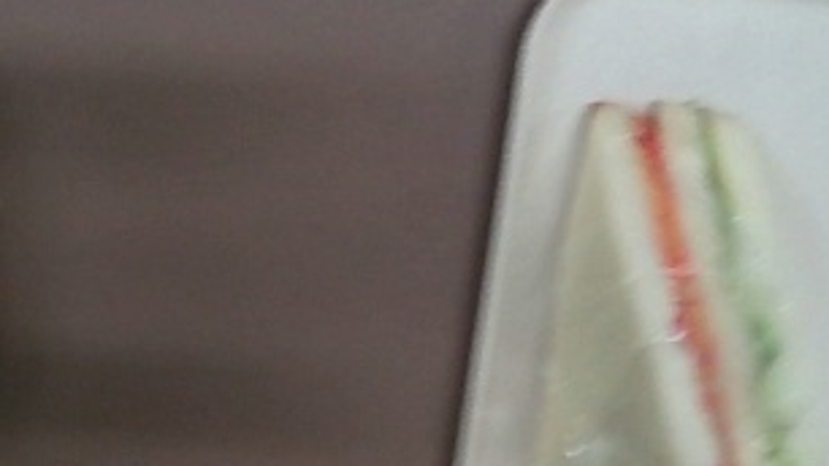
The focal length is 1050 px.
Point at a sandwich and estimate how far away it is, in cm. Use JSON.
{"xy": [675, 437], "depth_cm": 31.1}
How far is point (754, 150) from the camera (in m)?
0.329
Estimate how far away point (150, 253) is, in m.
0.360
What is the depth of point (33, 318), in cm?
37.1
